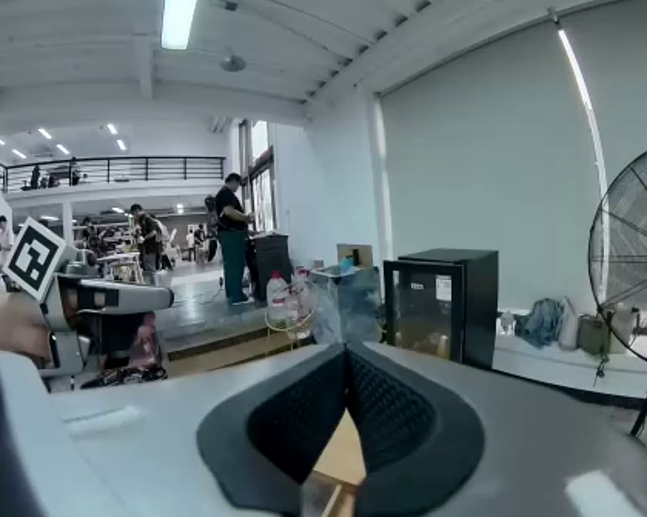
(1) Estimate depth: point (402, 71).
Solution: 164.2 centimeters, roughly.
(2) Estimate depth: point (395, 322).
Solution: 111.6 centimeters, roughly.
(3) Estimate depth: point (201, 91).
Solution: 207.1 centimeters, roughly.
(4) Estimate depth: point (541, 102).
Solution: 92.4 centimeters, roughly.
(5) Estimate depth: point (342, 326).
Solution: 201.4 centimeters, roughly.
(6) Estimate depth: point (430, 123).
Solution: 165.9 centimeters, roughly.
